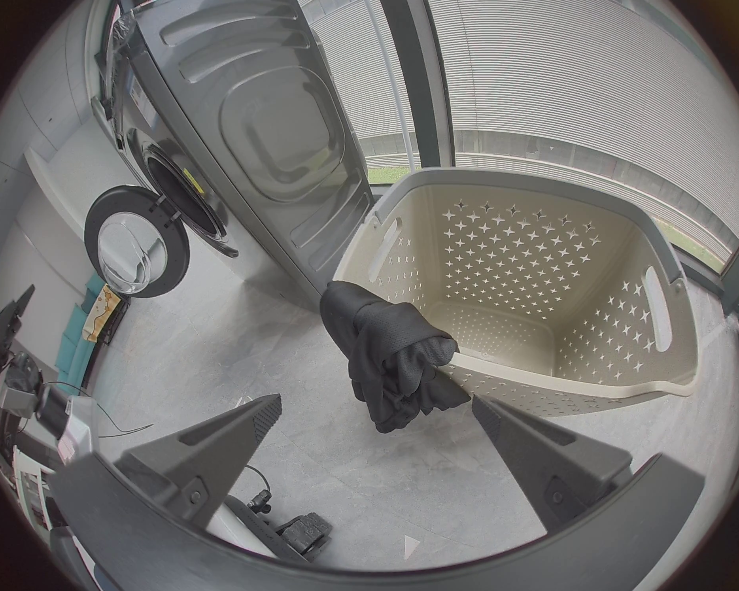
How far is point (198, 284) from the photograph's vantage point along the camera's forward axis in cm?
106.0

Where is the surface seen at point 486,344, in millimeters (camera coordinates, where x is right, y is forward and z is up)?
(274, 433, -116)

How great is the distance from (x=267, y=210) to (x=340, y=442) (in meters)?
0.516

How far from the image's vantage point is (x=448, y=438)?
1.163ft

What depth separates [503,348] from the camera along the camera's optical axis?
0.415 m

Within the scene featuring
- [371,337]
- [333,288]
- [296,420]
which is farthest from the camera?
[296,420]

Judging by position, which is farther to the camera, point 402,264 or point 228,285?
point 228,285

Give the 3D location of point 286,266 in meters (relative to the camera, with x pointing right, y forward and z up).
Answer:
(-0.178, 0.419, 0.062)

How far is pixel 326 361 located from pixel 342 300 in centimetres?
42.0

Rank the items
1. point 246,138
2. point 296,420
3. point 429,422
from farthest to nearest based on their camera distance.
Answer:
point 296,420 → point 429,422 → point 246,138

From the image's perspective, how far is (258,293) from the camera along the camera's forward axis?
2.620 feet

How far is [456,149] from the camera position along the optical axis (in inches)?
22.89

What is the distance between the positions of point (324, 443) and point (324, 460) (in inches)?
1.61

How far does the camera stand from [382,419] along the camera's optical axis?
20.0 centimetres

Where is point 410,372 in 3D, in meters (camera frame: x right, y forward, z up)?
(0.031, 0.149, -0.058)

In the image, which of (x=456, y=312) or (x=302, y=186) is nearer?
(x=302, y=186)

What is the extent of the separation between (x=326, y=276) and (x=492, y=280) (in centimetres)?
39.6

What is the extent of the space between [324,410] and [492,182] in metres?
0.574

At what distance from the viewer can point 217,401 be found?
1.845ft

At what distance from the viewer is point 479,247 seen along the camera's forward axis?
33.7cm

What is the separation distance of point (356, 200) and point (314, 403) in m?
0.560

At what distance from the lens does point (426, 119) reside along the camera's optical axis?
448mm

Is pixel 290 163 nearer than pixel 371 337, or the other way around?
pixel 371 337
